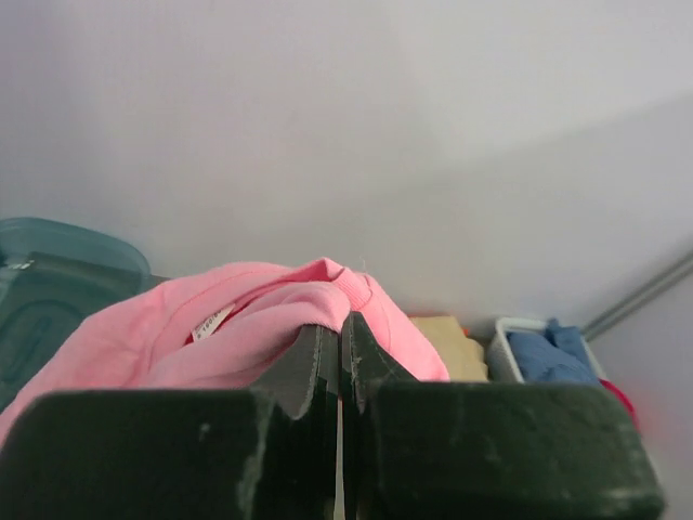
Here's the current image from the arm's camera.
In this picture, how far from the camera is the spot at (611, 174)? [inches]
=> 26.3 in
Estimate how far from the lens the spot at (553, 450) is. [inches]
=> 1.2 in
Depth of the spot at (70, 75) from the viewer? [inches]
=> 19.8 in
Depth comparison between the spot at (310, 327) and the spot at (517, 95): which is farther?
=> The spot at (517, 95)
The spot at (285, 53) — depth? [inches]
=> 19.8 in
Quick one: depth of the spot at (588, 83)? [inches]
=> 22.0 in
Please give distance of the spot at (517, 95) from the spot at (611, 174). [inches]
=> 9.2 in
